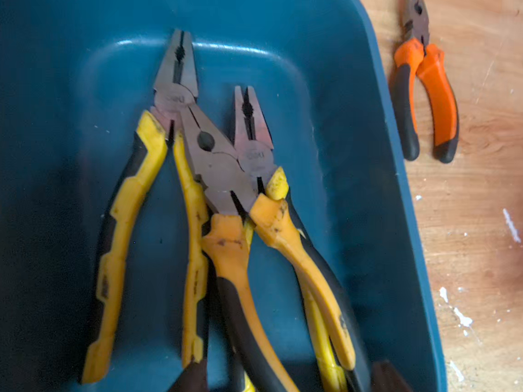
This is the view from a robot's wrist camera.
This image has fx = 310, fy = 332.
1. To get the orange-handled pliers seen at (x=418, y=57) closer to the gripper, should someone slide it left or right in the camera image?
left
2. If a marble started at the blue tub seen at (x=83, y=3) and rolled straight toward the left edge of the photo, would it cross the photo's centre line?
no
